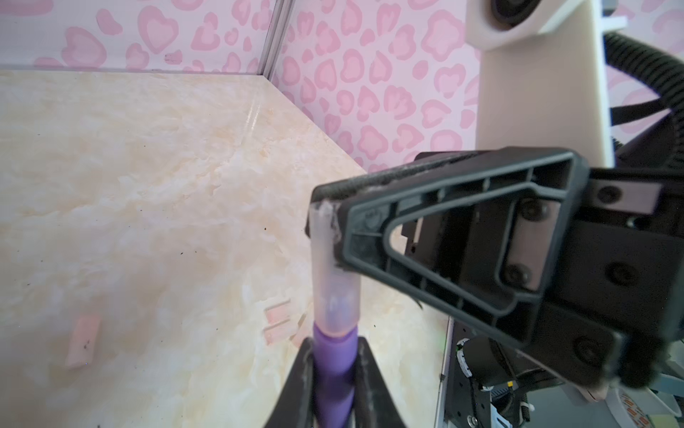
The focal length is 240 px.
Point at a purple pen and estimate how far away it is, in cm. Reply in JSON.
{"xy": [333, 391], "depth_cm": 7.2}
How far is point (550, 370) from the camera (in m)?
0.079
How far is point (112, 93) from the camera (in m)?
0.378
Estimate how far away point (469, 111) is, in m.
0.541
